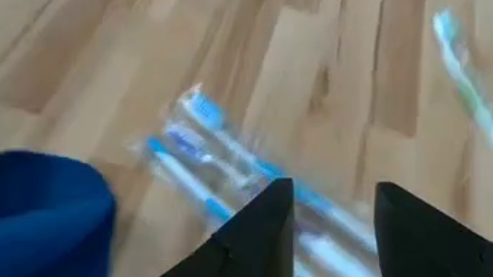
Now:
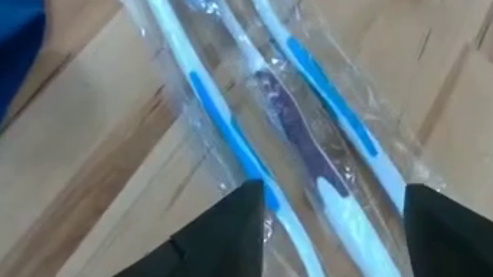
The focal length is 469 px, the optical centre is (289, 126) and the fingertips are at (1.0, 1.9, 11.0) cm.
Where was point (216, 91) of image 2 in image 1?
[225, 204]
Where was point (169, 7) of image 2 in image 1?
[181, 167]
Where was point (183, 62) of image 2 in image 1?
[201, 195]
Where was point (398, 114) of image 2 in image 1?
[338, 180]
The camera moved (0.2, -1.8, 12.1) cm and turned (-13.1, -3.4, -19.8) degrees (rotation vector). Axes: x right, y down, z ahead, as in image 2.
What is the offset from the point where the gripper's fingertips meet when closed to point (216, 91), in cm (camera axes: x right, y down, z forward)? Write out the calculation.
In image 1: (225, 204)
Lens distortion: small
Corrected for the turn = (225, 204) rotated by (13.1, 3.4, 19.8) degrees = (249, 77)
Parallax in x = 249 - 216 = 33 px
Pixels from centre = 249 - 289 = -40 px
Depth = (focal length * move right - pixels from centre * move ahead) / parallax = (469 * 0.2 - (-40) * 12.1) / 33 = (93.8 - (-484)) / 33 = 577.8 / 33 = 17.5 cm
Right of the camera = (x - centre x) * depth / focal length = (216 - 289) * 17.5 / 469 = -2.7 cm
Down from the camera = (y - centre y) * depth / focal length = (91 - 126) * 17.5 / 469 = -1.3 cm
Offset = (right, down, depth) - fingertips = (-2.7, -1.3, 17.5) - (1.0, 1.9, 11.0) = (-3.7, -3.2, 6.5) cm
Would closing now pinch that exact spot? no
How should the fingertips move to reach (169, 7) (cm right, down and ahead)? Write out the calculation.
In image 1: (181, 167)
Lens distortion: small
Corrected for the turn = (181, 167) rotated by (13.1, 3.4, 19.8) degrees = (219, 27)
Parallax in x = 219 - 169 = 50 px
Pixels from centre = 219 - 289 = -70 px
Depth = (focal length * move right - pixels from centre * move ahead) / parallax = (469 * 0.2 - (-70) * 12.1) / 50 = (93.8 - (-847)) / 50 = 940.8 / 50 = 18.8 cm
Right of the camera = (x - centre x) * depth / focal length = (169 - 289) * 18.8 / 469 = -4.8 cm
Down from the camera = (y - centre y) * depth / focal length = (7 - 126) * 18.8 / 469 = -4.8 cm
Offset = (right, down, depth) - fingertips = (-4.8, -4.8, 18.8) - (1.0, 1.9, 11.0) = (-5.8, -6.7, 7.8) cm
Would closing now pinch that exact spot? no
